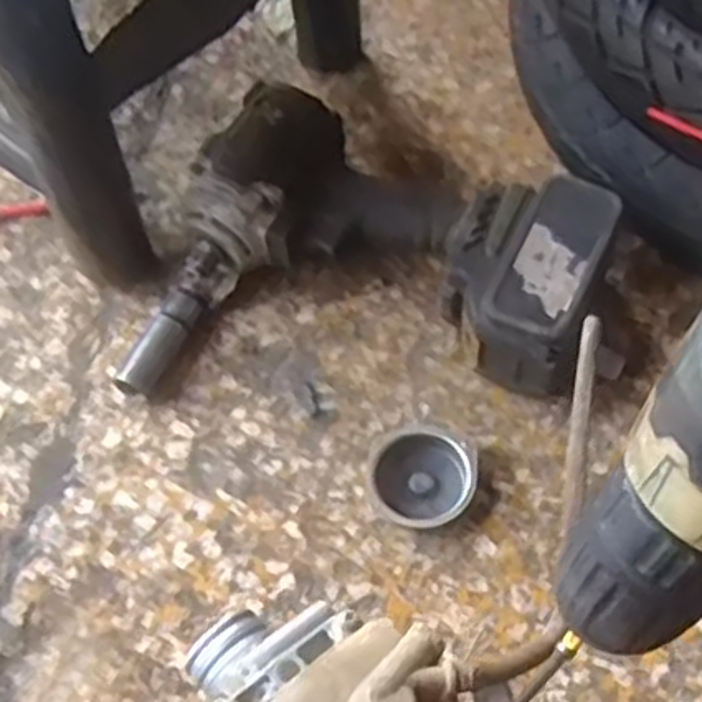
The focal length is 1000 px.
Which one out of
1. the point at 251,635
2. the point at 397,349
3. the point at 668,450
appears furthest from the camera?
the point at 397,349

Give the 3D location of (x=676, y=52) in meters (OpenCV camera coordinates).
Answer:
(0.167, -0.150, 0.532)

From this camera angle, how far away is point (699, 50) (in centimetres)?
52.4

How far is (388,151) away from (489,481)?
0.243m

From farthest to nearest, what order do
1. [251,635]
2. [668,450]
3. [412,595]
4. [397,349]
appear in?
1. [397,349]
2. [412,595]
3. [251,635]
4. [668,450]

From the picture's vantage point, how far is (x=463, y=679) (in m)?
0.285

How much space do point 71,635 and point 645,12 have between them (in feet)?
1.466

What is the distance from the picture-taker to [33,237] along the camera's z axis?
67.6cm

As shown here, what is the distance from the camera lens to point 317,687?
0.950 ft

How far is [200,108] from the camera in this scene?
0.724 meters

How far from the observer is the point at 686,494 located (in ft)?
0.678

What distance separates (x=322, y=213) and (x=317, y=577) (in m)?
0.214

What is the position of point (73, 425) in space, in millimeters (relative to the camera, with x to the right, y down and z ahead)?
(-165, 46, 610)

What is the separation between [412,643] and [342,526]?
0.279 metres

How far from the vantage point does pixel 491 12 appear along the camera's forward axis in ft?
2.455

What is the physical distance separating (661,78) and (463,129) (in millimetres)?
183

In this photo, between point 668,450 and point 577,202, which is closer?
point 668,450

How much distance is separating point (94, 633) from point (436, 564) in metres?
0.193

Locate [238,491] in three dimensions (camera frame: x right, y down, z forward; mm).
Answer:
(-65, 83, 583)

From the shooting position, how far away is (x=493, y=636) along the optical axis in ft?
1.734

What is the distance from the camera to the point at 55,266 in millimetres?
664

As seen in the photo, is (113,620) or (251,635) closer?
(251,635)
